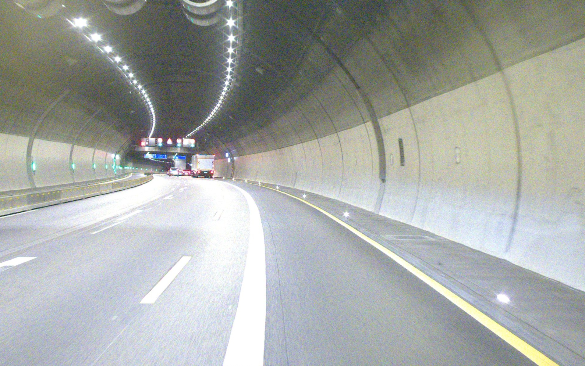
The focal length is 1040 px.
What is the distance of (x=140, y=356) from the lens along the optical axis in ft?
27.2

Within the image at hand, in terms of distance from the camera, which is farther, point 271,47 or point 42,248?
point 271,47

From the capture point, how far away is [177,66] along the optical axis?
71700 mm

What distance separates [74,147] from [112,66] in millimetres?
16339

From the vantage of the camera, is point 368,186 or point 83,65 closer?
point 368,186

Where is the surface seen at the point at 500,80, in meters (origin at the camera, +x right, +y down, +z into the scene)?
(3.48, -1.62, 17.29)

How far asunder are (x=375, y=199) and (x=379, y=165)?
1209mm

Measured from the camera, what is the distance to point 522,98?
53.0 ft

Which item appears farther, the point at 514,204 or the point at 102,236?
the point at 102,236

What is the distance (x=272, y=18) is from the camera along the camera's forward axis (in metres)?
38.1

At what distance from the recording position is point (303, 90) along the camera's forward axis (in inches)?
2071

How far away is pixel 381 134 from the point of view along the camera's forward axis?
117 ft

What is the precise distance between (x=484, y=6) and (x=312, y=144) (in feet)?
167

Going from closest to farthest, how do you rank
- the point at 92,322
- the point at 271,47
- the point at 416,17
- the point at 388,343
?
the point at 388,343 < the point at 92,322 < the point at 416,17 < the point at 271,47

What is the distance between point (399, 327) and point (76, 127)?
67.0 meters

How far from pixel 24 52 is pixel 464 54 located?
2960 cm

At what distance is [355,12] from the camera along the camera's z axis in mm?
26246

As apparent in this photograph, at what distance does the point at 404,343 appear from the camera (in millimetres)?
8937

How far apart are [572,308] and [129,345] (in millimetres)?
4660

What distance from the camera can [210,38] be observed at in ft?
176

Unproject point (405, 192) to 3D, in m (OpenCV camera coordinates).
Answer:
(3.28, 0.37, 29.90)

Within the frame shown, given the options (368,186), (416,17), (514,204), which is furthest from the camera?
(368,186)

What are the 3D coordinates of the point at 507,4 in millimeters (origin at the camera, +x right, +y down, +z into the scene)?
(3076, -2455, 14784)
